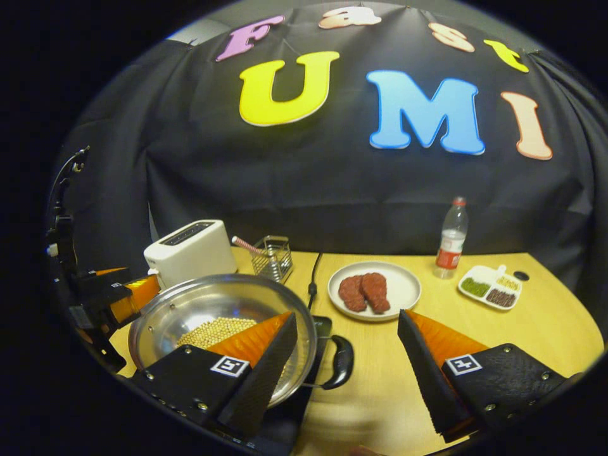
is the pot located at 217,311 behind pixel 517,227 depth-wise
No
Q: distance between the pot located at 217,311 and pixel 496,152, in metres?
0.800
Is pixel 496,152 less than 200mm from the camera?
No
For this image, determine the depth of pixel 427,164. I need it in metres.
0.439
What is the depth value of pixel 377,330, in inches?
11.9
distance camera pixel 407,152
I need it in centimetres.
44.9
